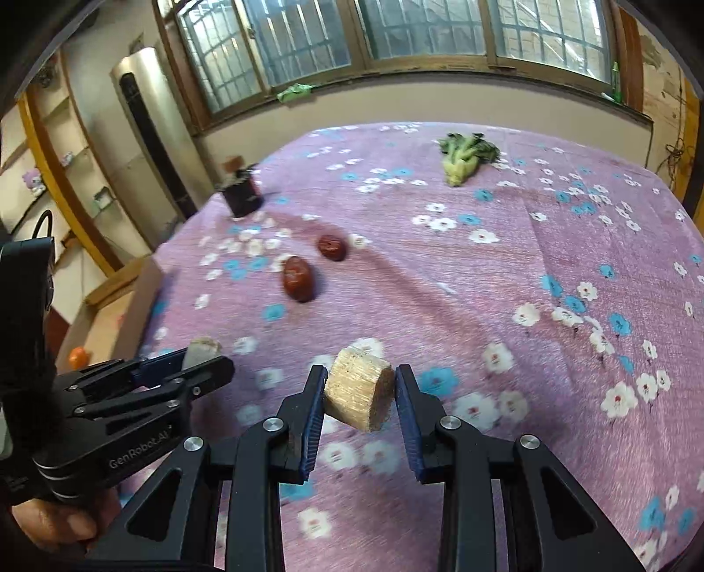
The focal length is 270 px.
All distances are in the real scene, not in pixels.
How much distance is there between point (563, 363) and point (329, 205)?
29.7cm

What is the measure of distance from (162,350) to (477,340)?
0.29 m

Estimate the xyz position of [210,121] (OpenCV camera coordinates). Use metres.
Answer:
(-1.125, -1.371, 1.477)

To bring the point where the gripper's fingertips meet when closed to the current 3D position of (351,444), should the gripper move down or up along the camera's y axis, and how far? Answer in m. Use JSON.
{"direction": "down", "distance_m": 0.046}

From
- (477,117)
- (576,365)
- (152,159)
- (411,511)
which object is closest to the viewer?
(411,511)

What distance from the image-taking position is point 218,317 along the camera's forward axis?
23.6 centimetres

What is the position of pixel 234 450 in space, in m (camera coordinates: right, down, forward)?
(-0.038, 0.044, 0.066)

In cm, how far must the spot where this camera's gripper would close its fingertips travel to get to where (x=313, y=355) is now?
6.7

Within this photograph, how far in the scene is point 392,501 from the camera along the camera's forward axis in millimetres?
116

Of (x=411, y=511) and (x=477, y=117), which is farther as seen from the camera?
(x=477, y=117)

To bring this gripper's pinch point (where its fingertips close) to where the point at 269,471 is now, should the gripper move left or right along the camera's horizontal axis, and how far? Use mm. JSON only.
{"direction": "left", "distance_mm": 24}

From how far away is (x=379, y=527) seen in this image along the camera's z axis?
0.11 metres

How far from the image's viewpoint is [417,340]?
0.18m

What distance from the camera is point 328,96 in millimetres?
1056

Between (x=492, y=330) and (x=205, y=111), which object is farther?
(x=205, y=111)

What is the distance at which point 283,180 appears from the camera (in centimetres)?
42.3

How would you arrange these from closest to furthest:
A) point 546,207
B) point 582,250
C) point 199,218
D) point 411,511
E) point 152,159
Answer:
1. point 411,511
2. point 582,250
3. point 546,207
4. point 199,218
5. point 152,159

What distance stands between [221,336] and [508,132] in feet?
1.95

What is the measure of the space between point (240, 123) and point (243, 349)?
1.77m

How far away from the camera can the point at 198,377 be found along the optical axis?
13.6 cm

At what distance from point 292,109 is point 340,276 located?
1439 mm

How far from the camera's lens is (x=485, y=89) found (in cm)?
76.6

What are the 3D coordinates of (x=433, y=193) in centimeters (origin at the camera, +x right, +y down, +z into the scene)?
(8.7, -12.7, 29.1)

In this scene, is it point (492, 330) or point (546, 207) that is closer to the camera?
point (492, 330)

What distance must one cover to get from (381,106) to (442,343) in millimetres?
1271

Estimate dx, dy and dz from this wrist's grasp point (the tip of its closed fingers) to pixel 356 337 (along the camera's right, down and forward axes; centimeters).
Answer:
(-0.3, -1.2, 6.0)

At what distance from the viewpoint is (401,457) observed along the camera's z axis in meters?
0.13
